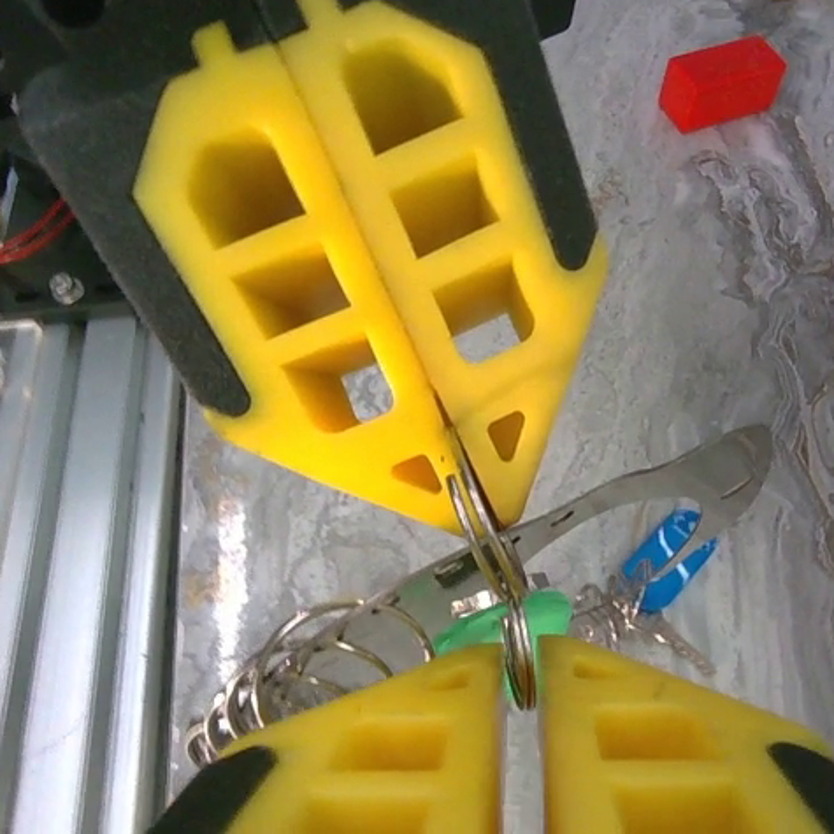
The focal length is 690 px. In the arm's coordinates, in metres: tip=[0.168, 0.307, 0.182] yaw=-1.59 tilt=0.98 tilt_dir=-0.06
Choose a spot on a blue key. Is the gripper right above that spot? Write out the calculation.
Blue key: pixel (671, 536)
Spot straight below the gripper: (494, 760)
Gap right in the picture: about 0.068 m
Gap up in the picture: about 0.076 m
Picture right, in the arm's axes = (cos(yaw), sin(yaw)) = (cos(-1.59), sin(-1.59)) = (-0.019, -1.000)
Picture up, in the arm's axes = (-sin(yaw), cos(yaw)) = (1.000, -0.019)
Move = gap right * picture right + gap up * picture up = 0.068 * (-0.019, -1.000) + 0.076 * (1.000, -0.019) = (0.075, -0.069) m
Target = tip + move = (0.168, 0.307) + (0.075, -0.069) = (0.243, 0.238) m
Length of the move = sqrt(0.075^2 + (-0.069)^2) = 0.102 m
Lined up (within 0.02 m)? 0.102 >= 0.02, so no
